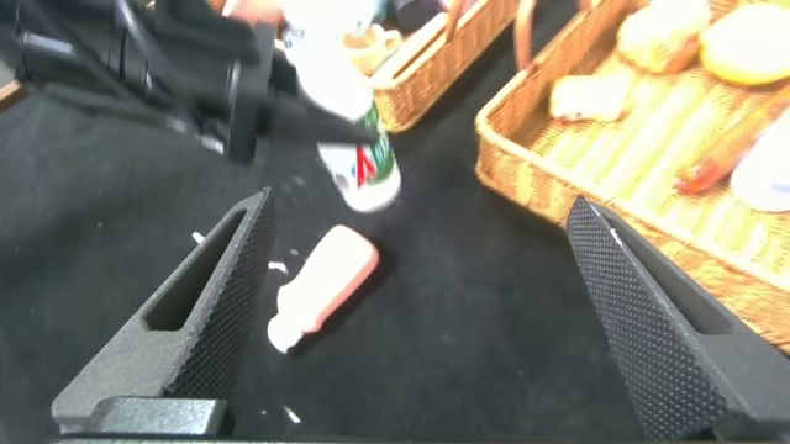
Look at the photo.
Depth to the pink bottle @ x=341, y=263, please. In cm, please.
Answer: 35.1
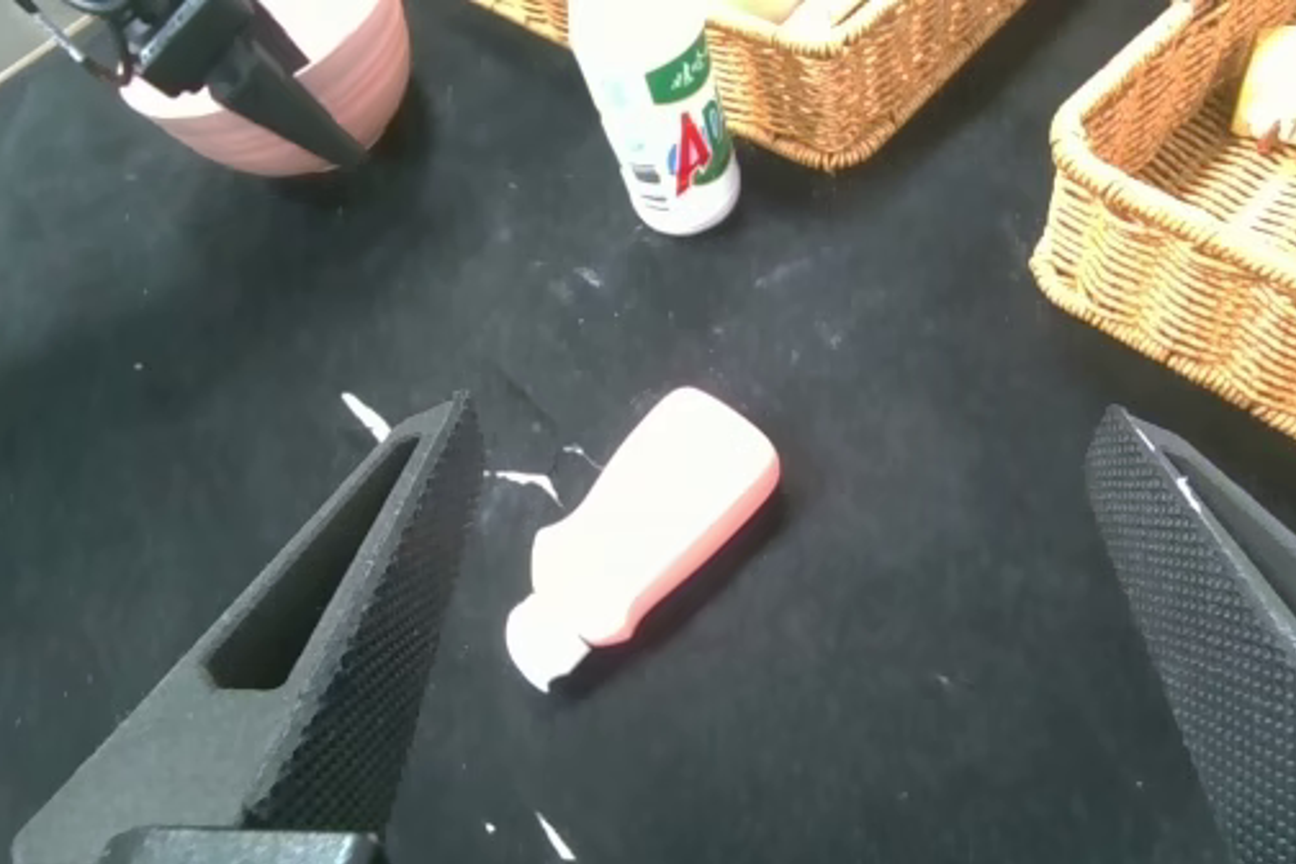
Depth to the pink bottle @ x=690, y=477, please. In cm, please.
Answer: 29.6
